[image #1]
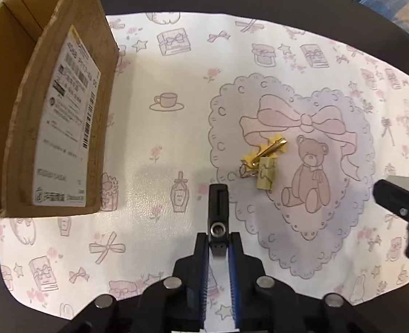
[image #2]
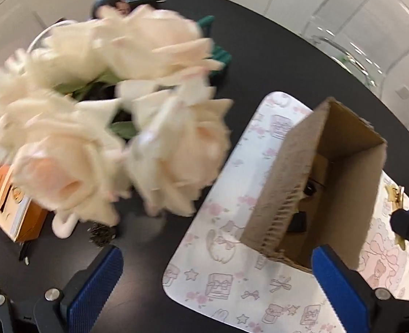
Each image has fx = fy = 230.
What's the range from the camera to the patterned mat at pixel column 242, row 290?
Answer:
0.294 m.
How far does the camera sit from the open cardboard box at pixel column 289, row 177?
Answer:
0.236 m.
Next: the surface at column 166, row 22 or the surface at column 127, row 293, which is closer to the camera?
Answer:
The surface at column 166, row 22.
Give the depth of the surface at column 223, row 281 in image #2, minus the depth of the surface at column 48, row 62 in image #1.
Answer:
0.196 m.
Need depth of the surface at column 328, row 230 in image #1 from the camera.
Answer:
0.217 m.
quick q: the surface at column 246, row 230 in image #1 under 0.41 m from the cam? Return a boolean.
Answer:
True
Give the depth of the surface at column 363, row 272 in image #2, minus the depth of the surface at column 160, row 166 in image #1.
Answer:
0.100 m.
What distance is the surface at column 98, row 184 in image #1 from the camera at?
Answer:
0.192 m.
